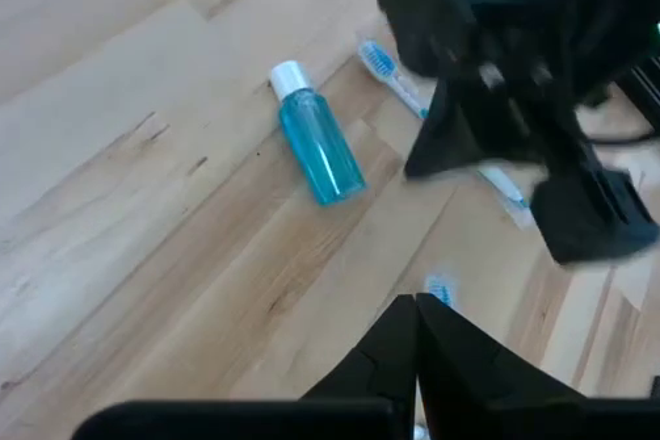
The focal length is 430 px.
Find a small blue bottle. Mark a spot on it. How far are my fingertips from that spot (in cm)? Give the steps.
Where the fingertips would meet: at (418, 307), depth ≈ 11.0 cm
Small blue bottle: at (311, 128), depth ≈ 25.7 cm
Forward = object depth - fingertip depth = 25.7 - 11.0 = 14.7 cm
Right of the fingertips ≈ -5.1 cm
Down from the fingertips ≈ -8.2 cm
Total distance = sqrt(forward^2 + right^2 + down^2) = sqrt(14.7^2 + (-5.1)^2 + (-8.2)^2) = 17.6 cm
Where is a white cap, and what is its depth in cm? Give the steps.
Position in the image: (288, 76)
Edge pixels: (272, 86), (303, 72)
Apparent size = sqrt((303 - 272)^2 + (86 - 72)^2) = 34 px
Real size ≈ 2.1 cm
Depth = focal length * real size / apparent size = 430 * 2.1 / 34 = 26.6 cm
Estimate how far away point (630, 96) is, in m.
0.485
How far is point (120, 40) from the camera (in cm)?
23.7
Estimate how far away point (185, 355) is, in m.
0.214
